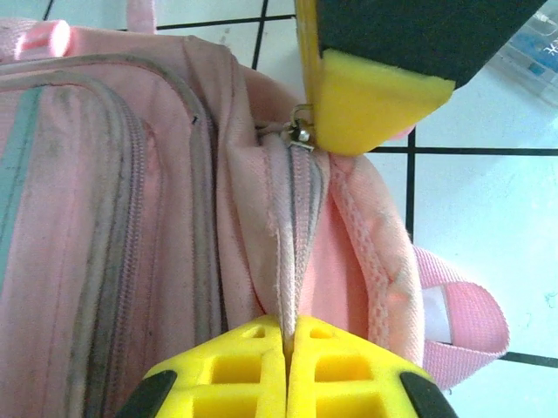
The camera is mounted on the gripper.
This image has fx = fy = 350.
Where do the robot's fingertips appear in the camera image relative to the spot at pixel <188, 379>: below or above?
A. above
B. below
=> A.
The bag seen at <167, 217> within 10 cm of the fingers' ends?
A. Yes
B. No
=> A.
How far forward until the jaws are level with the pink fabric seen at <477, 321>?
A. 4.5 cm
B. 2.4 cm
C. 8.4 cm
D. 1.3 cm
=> A.
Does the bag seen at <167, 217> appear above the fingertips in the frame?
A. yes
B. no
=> A.
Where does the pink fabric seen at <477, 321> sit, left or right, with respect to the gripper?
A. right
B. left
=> A.
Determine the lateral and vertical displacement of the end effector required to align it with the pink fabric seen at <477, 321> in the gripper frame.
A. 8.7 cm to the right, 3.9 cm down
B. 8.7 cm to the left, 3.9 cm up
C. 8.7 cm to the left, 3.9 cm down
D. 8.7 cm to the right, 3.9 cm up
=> A.
